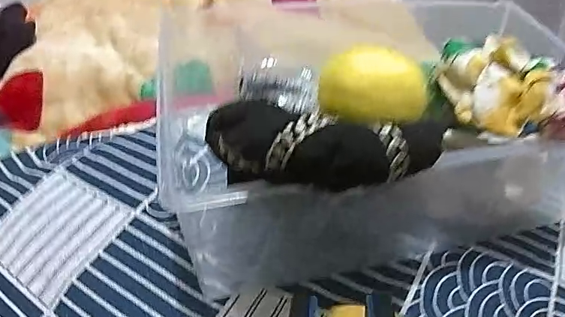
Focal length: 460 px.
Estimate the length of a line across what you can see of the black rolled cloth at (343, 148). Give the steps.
Physical size ≈ 8.5 cm
Edges: (204, 136), (438, 157)
Size in the image = √((438 - 204)² + (157 - 136)²) = 235 px
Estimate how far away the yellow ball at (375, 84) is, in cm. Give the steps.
Physical size ≈ 4.7 cm
Edges: (318, 84), (428, 84)
Size in the image = 428 - 318 = 110 px
Distance from the camera = focal length · physical size / size in the image = 460 · 4.7 / 110 = 19.7 cm
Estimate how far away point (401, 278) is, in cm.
22.4
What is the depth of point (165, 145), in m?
0.17
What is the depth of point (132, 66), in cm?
56.1
